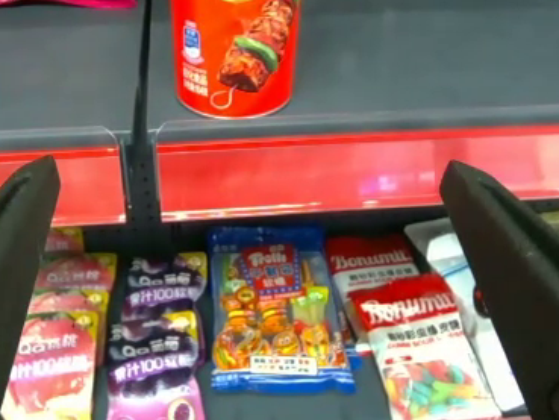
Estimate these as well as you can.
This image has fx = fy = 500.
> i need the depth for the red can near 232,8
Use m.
It's roughly 0.216 m from the lens.
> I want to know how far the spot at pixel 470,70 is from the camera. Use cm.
I'd say 31.2 cm.
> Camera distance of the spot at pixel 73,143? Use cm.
The depth is 23.6 cm.
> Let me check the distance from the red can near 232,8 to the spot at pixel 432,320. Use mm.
Around 513 mm, point to point.
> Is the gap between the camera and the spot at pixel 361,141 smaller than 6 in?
No
